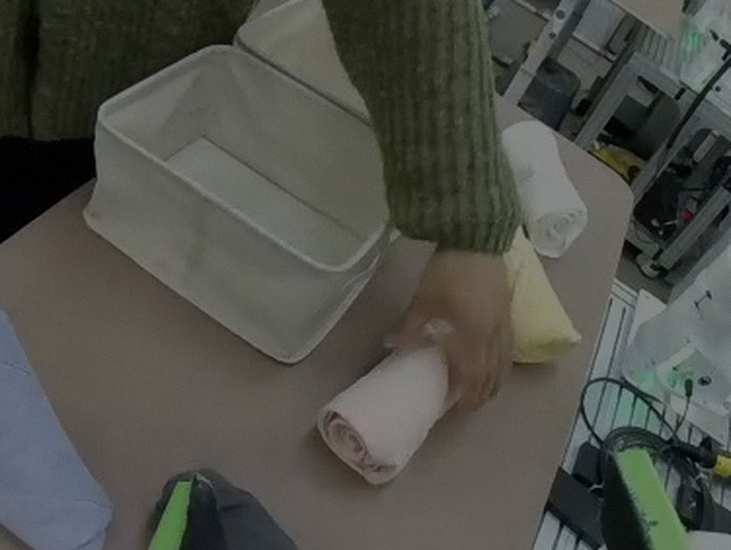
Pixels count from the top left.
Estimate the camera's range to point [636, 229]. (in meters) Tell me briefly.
Point [636, 229] is at a depth of 2.67 m.
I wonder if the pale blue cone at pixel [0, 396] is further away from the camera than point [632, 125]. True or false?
False
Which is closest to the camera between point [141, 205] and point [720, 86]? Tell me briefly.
Of point [141, 205] and point [720, 86], the lower depth value goes to point [141, 205].
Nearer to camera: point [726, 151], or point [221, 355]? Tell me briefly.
Depth-wise, of point [726, 151] and point [221, 355], the nearer is point [221, 355].
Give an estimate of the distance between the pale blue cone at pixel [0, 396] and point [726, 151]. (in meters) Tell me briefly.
The distance from the pale blue cone at pixel [0, 396] to point [726, 151] is 3.04 m.
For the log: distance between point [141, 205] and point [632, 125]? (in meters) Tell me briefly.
Between point [141, 205] and point [632, 125], the distance is 3.25 m.
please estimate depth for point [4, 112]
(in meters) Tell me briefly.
The range from the camera to point [4, 112] is 0.65 m.
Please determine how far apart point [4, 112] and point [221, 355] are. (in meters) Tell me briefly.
In the real scene, point [4, 112] and point [221, 355] are separated by 0.34 m, point to point.
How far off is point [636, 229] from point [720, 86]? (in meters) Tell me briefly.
Between point [720, 86] and point [636, 229], the distance is 0.66 m.
